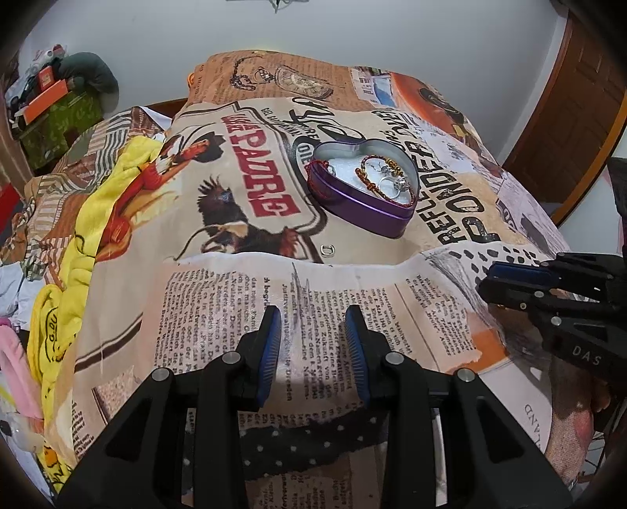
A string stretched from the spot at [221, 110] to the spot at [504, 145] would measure 2352mm.
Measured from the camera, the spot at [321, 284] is 153mm away.
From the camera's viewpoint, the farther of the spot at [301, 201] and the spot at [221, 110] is the spot at [221, 110].
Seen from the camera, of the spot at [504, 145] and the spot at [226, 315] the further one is the spot at [504, 145].
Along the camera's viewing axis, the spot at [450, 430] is 52mm out.
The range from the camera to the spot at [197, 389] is 67mm.
